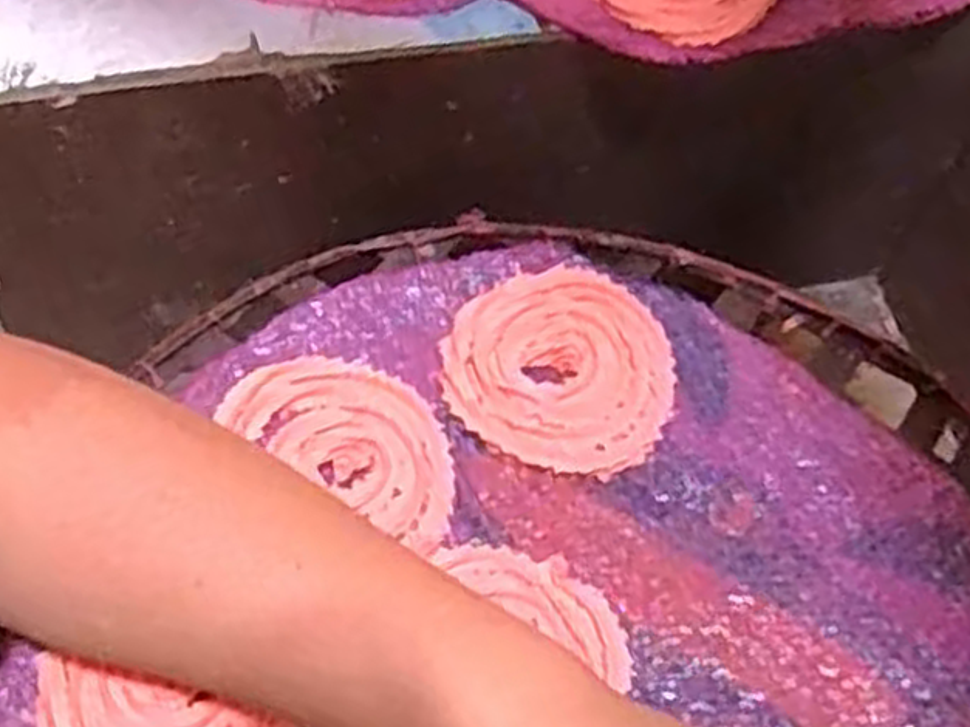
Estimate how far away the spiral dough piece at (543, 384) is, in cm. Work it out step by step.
Edge pixels: (439, 371), (675, 371)
True size: about 9.0 cm
Apparent size = 675 - 439 = 236 px
Focal length: about 1150 px
Depth = focal length * true size / apparent size = 1150 * 9.0 / 236 = 43.9 cm
